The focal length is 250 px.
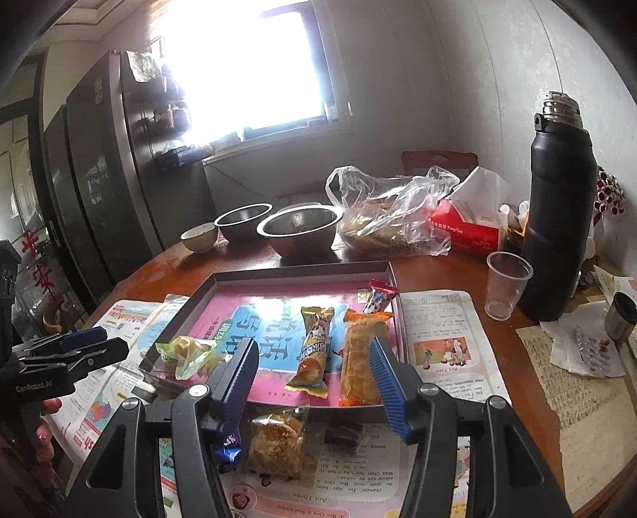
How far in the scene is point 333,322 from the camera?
30.1 centimetres

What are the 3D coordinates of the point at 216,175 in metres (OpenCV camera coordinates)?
(-0.611, -0.635, 1.324)

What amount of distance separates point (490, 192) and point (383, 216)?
8.38 inches

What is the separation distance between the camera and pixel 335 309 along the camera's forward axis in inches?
12.69

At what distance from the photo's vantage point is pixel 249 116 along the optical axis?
122.0 centimetres

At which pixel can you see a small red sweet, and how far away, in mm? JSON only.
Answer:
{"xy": [380, 297], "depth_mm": 266}

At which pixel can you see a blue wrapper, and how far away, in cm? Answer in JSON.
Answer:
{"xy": [227, 450], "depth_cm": 13.8}

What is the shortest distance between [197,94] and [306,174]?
0.90 meters

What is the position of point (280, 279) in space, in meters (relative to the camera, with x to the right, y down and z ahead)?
(-0.056, 0.002, 0.388)

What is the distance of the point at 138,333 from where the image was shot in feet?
1.12

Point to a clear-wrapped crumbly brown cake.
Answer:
[277,438]

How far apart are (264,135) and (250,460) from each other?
57.47 inches

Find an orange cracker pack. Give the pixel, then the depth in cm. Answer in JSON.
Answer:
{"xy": [358, 359], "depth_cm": 20.1}

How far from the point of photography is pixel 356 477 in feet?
0.49

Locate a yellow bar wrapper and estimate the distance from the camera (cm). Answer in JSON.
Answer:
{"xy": [313, 351], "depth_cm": 23.1}

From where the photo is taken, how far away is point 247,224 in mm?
576

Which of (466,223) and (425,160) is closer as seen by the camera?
(466,223)

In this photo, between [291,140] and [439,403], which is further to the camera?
[291,140]

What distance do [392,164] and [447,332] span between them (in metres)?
1.22

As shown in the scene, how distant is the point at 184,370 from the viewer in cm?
21.0

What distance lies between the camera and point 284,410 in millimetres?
176

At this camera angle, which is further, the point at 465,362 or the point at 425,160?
the point at 425,160
